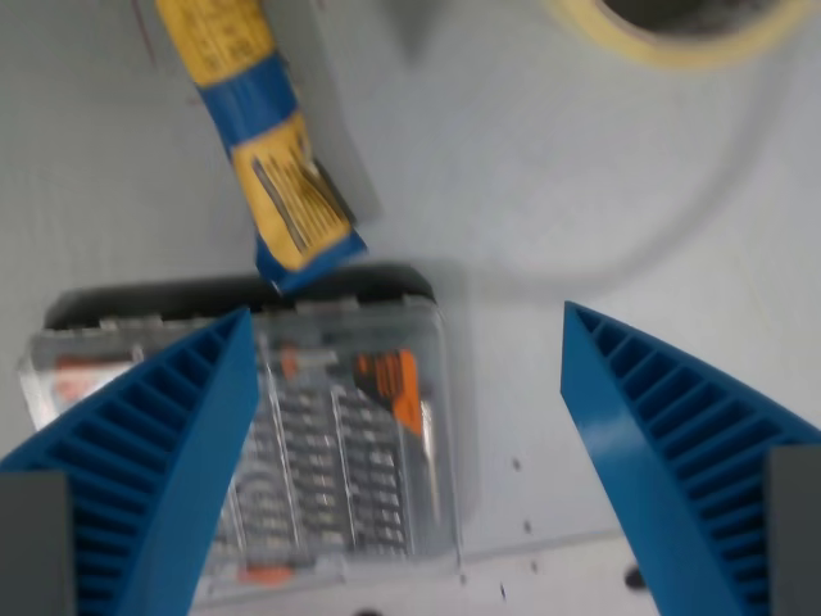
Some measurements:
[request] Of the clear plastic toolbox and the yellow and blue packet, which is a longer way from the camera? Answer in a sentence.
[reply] That's the clear plastic toolbox.
